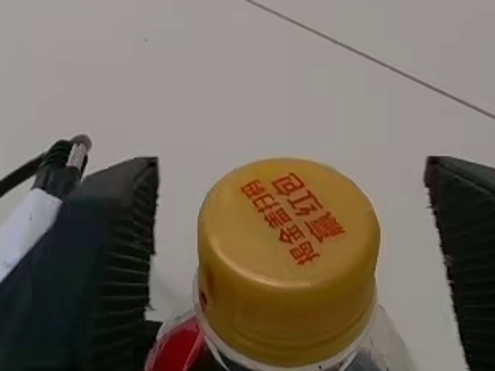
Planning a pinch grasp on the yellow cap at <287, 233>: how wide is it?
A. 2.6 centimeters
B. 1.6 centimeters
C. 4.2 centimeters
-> A
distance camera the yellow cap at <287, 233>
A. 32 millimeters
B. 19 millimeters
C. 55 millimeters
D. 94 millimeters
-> D
